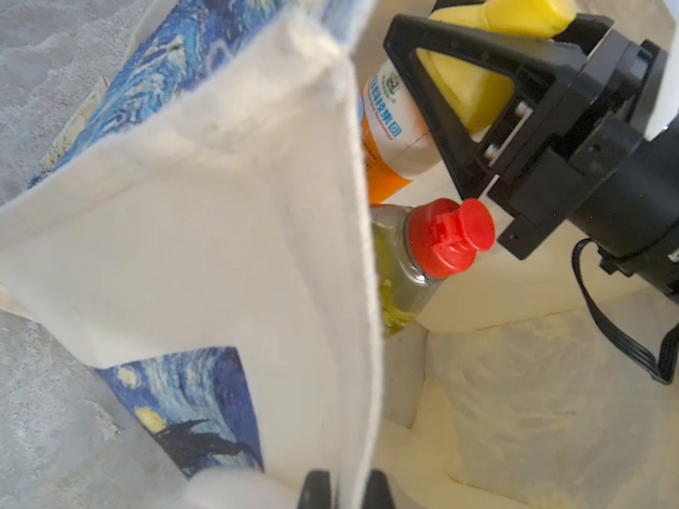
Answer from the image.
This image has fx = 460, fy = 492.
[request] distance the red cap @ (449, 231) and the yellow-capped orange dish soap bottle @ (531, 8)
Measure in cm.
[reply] roughly 8.7 cm
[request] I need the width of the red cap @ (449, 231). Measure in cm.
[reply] roughly 3.4 cm
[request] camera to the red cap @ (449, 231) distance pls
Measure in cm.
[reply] roughly 17.8 cm
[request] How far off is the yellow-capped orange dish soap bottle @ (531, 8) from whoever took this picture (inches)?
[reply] roughly 7.0 in
